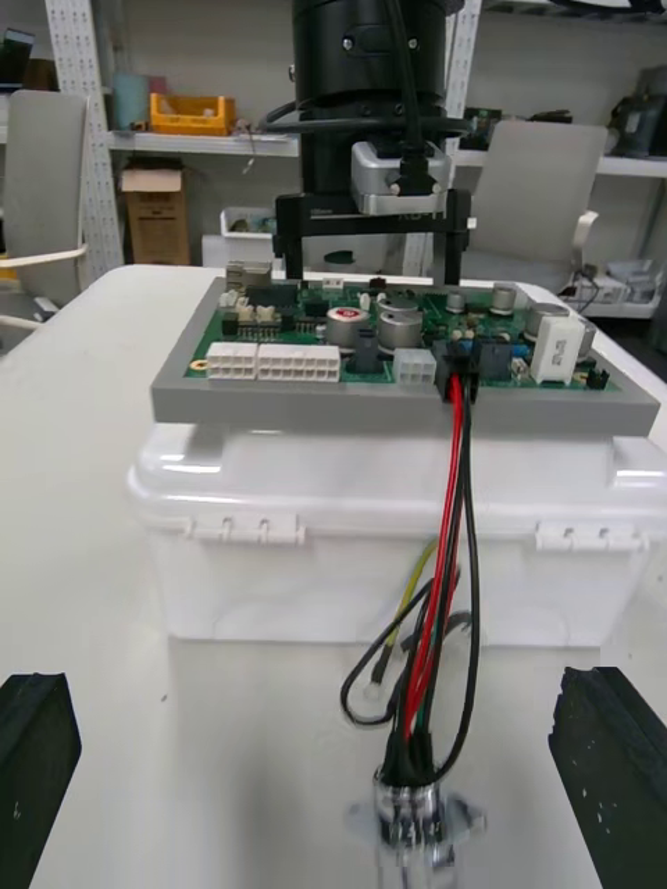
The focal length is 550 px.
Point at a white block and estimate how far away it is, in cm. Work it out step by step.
Location: (556, 350)
Endpoints: (550, 381), (564, 317)
Size in pixels = √((564 − 550)² + (381 − 317)²) = 66 px
Actual size ≈ 2.4 cm
Depth = focal length × actual size ÷ size in pixels = 550 × 2.4 ÷ 66 = 20.0 cm
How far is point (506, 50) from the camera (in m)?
2.578
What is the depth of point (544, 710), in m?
0.250
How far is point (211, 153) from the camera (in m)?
2.580
